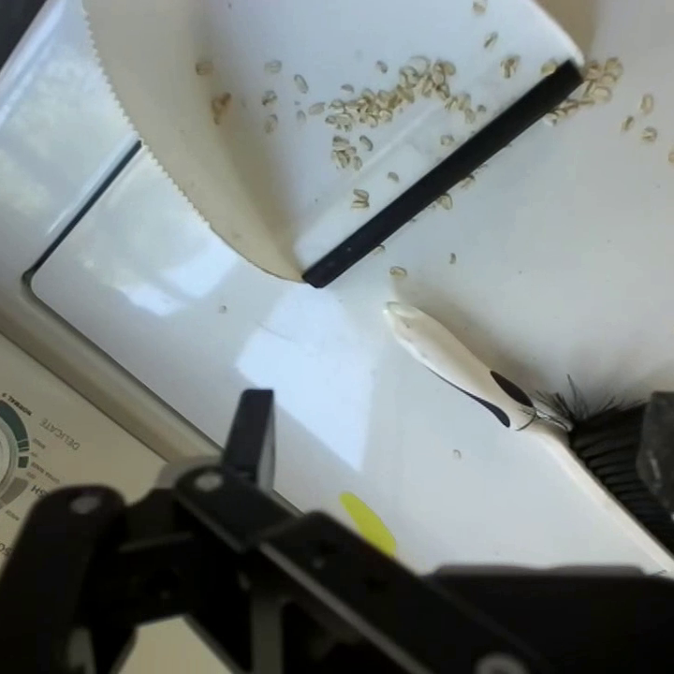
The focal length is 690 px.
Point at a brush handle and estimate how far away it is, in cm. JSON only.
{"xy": [427, 340], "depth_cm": 44.5}
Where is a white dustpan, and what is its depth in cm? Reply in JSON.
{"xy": [185, 50], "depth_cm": 36.9}
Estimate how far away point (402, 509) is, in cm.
55.1
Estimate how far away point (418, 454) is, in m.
0.51
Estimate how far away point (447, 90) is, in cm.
36.6
